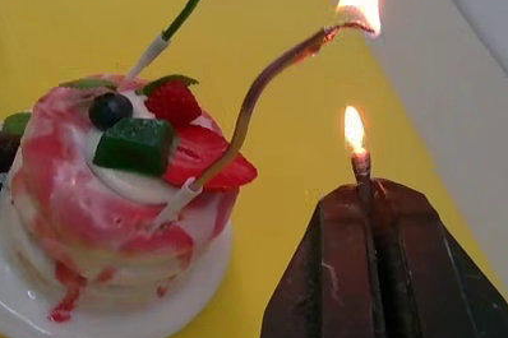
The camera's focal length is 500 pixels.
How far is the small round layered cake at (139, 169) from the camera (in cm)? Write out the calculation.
True span ≈ 9.4 cm
Endpoints: (15, 258), (212, 118)
Span in pixels = √((212 - 15)² + (258 - 118)²) = 242 px
Depth = focal length × true span / span in pixels = 500 × 9.4 / 242 = 19.4 cm
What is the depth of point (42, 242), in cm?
18.2
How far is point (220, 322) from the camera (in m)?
0.245
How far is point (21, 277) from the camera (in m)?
0.196
